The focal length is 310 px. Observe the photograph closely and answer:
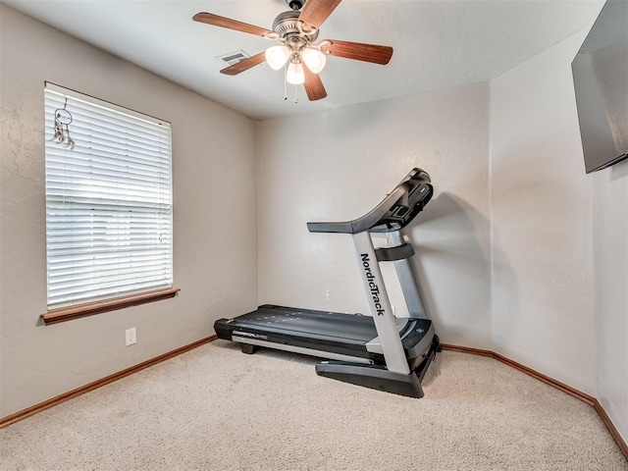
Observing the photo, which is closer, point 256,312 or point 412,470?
point 412,470

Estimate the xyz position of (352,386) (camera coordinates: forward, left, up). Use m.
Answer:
(2.20, -0.27, -1.05)

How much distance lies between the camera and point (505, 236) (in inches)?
99.2

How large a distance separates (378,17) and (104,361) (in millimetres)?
2871

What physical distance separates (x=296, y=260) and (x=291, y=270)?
13 centimetres

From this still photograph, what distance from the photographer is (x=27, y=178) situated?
1.85 metres

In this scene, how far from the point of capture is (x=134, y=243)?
2449 millimetres

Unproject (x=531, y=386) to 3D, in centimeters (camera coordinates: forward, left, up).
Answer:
(215, -148, -103)

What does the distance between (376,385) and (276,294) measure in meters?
1.76

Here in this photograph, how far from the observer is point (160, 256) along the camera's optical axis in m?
2.65

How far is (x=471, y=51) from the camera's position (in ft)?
7.22

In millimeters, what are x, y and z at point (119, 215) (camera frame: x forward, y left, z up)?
(2334, 1444, 149)

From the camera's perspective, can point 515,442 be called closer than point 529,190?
Yes

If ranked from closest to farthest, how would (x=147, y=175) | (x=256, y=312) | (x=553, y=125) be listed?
(x=553, y=125) < (x=147, y=175) < (x=256, y=312)

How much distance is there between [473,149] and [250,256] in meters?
2.50

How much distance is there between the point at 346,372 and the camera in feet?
7.34

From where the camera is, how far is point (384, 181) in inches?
120

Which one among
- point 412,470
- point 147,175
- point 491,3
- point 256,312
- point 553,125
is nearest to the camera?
point 412,470

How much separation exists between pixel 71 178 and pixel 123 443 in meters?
1.62

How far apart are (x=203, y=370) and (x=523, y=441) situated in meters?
2.10

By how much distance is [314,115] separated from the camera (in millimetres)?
3395

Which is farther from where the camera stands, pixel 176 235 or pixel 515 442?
pixel 176 235

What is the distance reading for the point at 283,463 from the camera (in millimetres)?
1462
